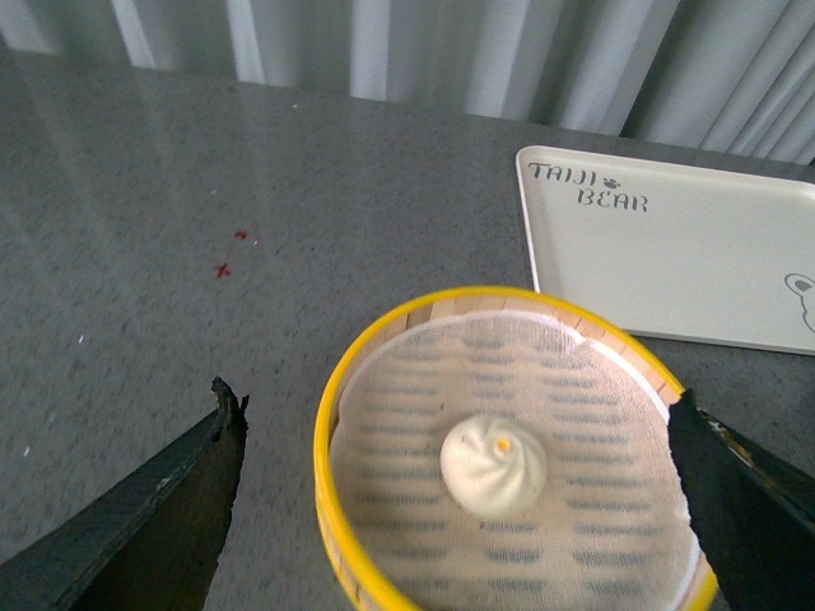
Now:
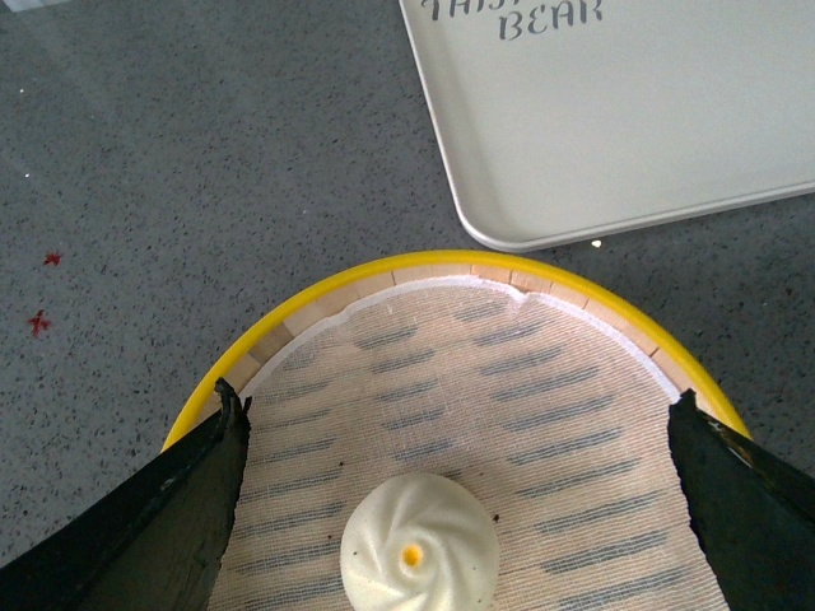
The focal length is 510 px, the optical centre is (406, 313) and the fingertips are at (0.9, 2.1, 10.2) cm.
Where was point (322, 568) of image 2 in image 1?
[420, 462]
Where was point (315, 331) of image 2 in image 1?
[442, 322]
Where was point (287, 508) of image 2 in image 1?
[401, 422]
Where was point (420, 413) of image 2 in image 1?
[500, 392]
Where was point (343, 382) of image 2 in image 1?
[450, 360]
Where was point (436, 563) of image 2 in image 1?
[516, 453]
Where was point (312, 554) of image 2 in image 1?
[414, 453]
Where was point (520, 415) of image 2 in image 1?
[565, 412]
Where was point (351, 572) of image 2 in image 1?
[456, 451]
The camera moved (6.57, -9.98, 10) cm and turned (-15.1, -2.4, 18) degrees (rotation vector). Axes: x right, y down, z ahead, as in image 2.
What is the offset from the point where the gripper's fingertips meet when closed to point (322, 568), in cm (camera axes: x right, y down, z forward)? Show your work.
In image 1: (420, 462)
Lens distortion: small
With the camera's turn undone = (420, 462) rotated by (15.1, 2.4, -18) degrees = (464, 312)
Disparity in y = 312 - 568 = -256 px
Pixels from centre = 312 - 313 = -1 px
Depth = (focal length * move down - pixels from centre * move ahead) / disparity = (510 * (-9.98) - (-1) * 10) / (-256) = (-5089.8 - (-10)) / (-256) = -5079.8 / (-256) = 19.8 cm
Right of the camera = (x - centre x) * depth / focal length = (322 - 406) * 19.8 / 510 = -3.3 cm
Down from the camera = (y - centre y) * depth / focal length = (568 - 313) * 19.8 / 510 = 9.9 cm
Offset = (right, down, depth) - fingertips = (-3.3, 9.9, 19.8) - (0.9, 2.1, 10.2) = (-4.2, 7.8, 9.6) cm
If I closed now, would that point be between the fingertips? no
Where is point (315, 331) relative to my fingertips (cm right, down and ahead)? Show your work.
In image 1: (442, 322)
Lens distortion: small
With the camera's turn undone = (442, 322) rotated by (15.1, 2.4, -18) degrees = (444, 171)
Disparity in y = 171 - 331 = -160 px
Pixels from centre = 171 - 313 = -142 px
Depth = (focal length * move down - pixels from centre * move ahead) / disparity = (510 * (-9.98) - (-142) * 10) / (-160) = (-5089.8 - (-1420)) / (-160) = -3669.8 / (-160) = 22.9 cm
Right of the camera = (x - centre x) * depth / focal length = (315 - 406) * 22.9 / 510 = -4.1 cm
Down from the camera = (y - centre y) * depth / focal length = (331 - 313) * 22.9 / 510 = 0.8 cm
Offset = (right, down, depth) - fingertips = (-4.1, 0.8, 22.9) - (0.9, 2.1, 10.2) = (-5.0, -1.3, 12.7) cm
If I closed now, would that point be between the fingertips? no
